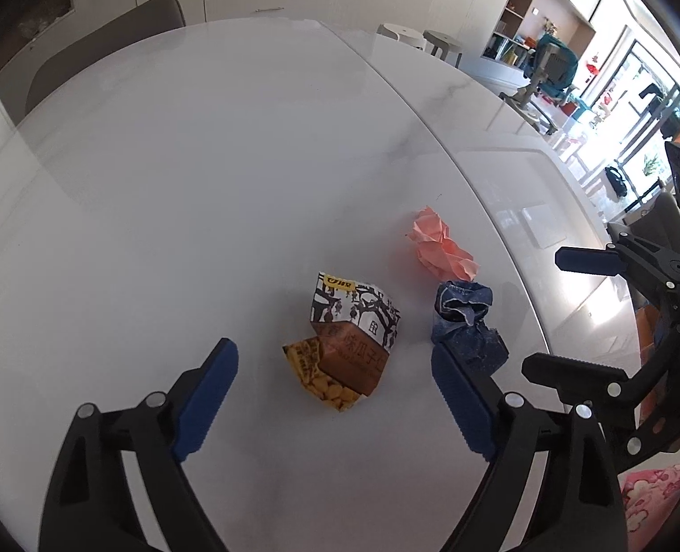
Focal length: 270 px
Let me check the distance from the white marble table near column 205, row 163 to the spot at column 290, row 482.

Roughly 210 mm

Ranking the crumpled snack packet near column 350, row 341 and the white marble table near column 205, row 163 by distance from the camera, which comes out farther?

The white marble table

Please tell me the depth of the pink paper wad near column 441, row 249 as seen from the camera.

Roughly 137 mm

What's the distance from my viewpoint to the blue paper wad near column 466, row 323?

Roughly 121 mm

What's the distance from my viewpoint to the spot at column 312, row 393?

Roughly 128 mm

